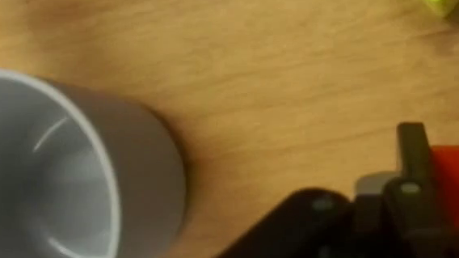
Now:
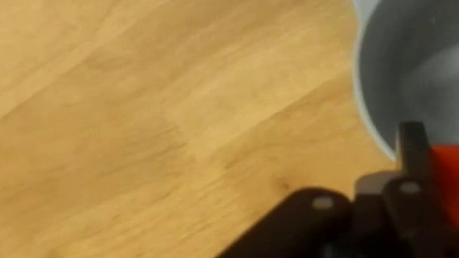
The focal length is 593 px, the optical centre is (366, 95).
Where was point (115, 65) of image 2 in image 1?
out of view
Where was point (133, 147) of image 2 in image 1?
out of view
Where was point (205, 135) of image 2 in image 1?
out of view
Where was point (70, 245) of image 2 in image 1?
out of view
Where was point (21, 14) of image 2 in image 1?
out of view
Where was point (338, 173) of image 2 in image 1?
out of view
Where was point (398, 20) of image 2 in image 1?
out of view
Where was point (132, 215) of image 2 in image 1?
out of view
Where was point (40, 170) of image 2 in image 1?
out of view
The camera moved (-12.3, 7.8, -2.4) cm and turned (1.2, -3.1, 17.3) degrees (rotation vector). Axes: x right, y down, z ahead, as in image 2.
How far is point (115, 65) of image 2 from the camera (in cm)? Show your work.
Same point in image 1: out of view, so can't triangulate
Depth by eye ≈ 30.2 cm
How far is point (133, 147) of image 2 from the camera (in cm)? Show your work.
Same point in image 1: out of view, so can't triangulate
Depth by eye ≈ 30.1 cm
